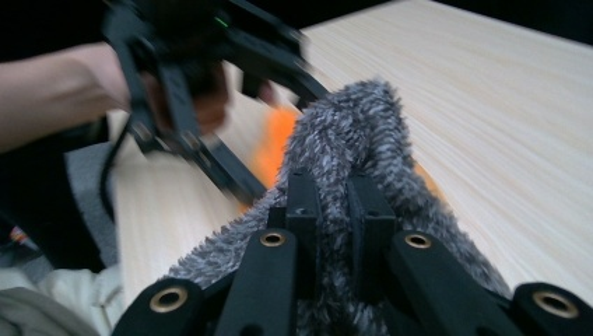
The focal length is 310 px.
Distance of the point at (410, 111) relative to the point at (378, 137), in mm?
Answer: 286 mm
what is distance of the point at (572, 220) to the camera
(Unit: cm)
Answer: 22.7 cm
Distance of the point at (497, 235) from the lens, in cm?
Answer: 22.5 cm
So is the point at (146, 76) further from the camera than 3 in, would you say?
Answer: yes
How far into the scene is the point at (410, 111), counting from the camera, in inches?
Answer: 13.7 in
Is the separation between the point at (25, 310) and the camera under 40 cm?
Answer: yes
